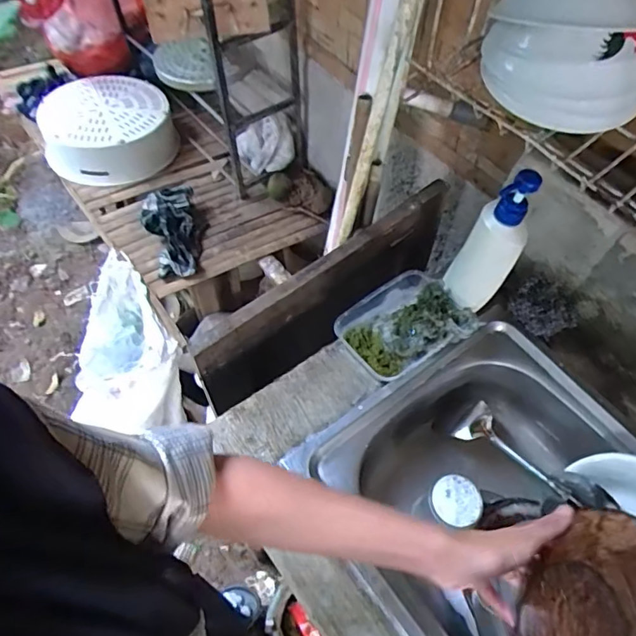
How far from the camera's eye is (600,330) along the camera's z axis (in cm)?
69.3

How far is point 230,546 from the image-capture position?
4.304 feet

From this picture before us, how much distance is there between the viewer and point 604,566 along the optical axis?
1.126 feet

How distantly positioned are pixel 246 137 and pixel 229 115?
0.12m

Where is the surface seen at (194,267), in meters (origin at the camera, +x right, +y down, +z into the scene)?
(-0.253, -0.105, 1.029)

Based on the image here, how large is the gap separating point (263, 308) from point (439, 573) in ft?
1.34

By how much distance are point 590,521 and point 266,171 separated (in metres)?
1.02

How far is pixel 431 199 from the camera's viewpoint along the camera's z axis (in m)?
0.81

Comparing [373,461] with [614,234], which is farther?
[373,461]

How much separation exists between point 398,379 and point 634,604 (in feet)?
1.23

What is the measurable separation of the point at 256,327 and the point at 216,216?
538 mm

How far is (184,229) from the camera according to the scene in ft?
3.50

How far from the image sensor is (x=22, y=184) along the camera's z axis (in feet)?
6.98

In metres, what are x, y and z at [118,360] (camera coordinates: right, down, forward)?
(-0.456, 0.098, 1.144)

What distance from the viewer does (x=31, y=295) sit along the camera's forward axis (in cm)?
190.5

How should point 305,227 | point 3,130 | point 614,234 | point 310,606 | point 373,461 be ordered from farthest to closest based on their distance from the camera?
point 3,130, point 305,227, point 373,461, point 614,234, point 310,606

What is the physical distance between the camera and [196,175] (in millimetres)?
1254

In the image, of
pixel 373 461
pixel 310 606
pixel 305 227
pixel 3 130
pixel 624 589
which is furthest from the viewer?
pixel 3 130

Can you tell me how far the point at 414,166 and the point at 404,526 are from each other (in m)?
0.74

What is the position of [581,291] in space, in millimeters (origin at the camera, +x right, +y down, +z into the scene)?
(362, -37, 690)

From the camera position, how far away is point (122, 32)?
1.28m

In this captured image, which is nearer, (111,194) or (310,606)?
(310,606)

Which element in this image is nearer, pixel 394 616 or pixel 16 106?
pixel 394 616
